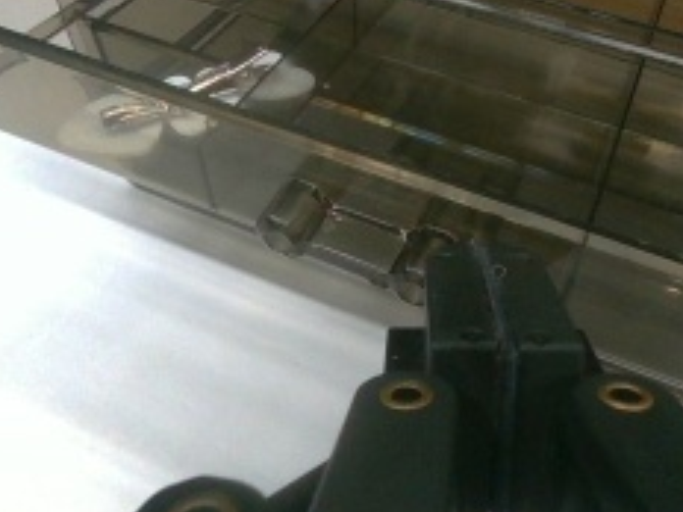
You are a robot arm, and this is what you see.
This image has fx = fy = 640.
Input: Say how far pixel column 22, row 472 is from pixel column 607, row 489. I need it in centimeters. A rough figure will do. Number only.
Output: 16
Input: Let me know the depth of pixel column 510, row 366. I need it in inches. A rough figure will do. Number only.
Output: 3
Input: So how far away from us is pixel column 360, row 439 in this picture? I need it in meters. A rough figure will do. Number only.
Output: 0.07
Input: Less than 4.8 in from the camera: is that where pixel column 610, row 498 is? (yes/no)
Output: yes
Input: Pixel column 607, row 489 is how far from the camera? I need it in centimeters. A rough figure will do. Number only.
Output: 6
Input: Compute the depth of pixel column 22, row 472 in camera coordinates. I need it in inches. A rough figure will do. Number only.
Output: 7
